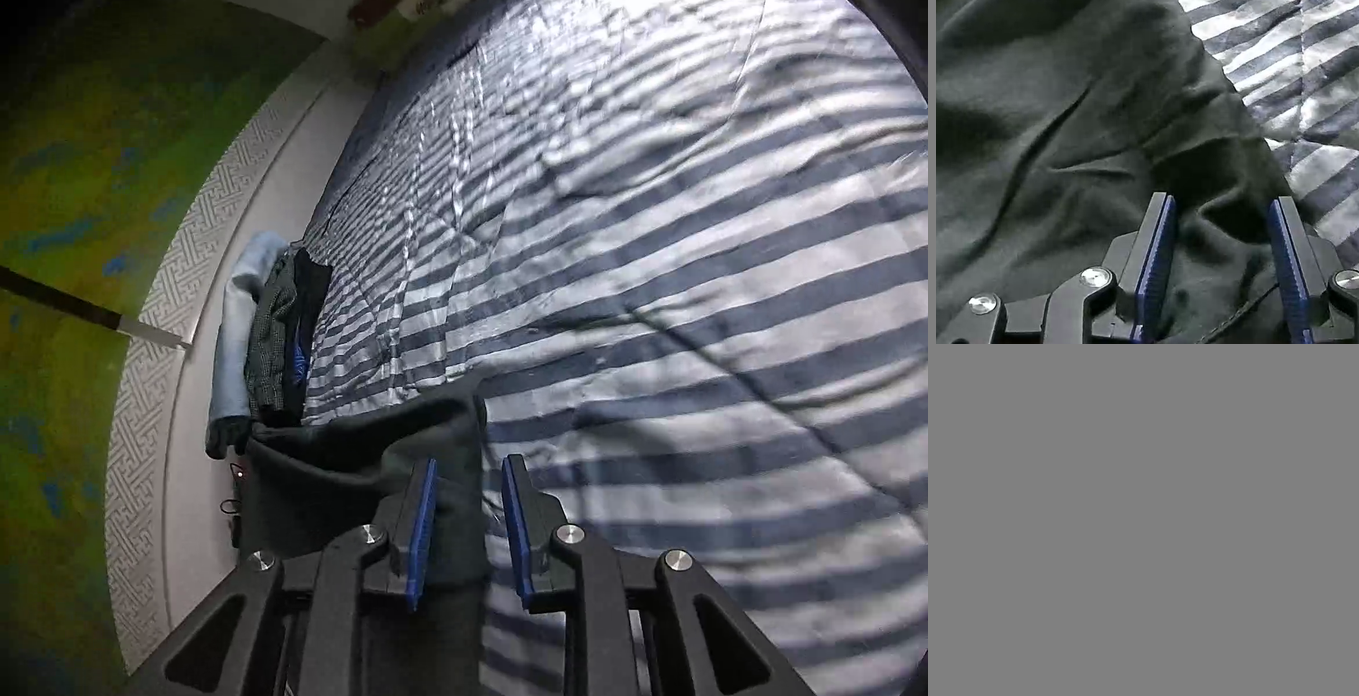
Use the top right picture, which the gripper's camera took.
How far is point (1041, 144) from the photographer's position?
14.1 cm

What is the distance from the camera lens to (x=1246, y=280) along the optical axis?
11.2 centimetres

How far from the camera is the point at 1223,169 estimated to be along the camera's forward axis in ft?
0.415

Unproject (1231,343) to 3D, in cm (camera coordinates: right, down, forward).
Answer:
(2.2, 5.2, 10.5)

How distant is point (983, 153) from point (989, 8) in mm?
63

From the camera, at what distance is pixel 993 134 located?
0.475 ft

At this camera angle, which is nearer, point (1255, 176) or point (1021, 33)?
point (1255, 176)

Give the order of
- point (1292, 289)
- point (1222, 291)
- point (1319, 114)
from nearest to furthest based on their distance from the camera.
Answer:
point (1292, 289), point (1222, 291), point (1319, 114)

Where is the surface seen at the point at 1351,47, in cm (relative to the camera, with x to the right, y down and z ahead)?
(9.3, -5.5, 14.9)

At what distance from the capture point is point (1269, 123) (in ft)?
0.463

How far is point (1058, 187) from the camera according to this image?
0.134 m

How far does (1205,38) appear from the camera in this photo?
0.534ft

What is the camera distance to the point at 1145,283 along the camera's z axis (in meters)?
0.085

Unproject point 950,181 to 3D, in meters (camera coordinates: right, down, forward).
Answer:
(-0.082, 0.007, 0.144)

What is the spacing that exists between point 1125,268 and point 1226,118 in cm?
6.9

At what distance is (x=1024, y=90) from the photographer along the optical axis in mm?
148

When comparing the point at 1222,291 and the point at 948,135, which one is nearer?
the point at 1222,291

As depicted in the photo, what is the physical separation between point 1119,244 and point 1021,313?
3.2 cm

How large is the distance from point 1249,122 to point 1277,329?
0.240ft

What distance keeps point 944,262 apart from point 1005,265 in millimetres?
28

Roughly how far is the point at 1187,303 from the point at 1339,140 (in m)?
0.083

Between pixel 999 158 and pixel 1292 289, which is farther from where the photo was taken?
pixel 999 158

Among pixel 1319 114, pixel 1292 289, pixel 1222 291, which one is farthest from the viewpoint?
pixel 1319 114
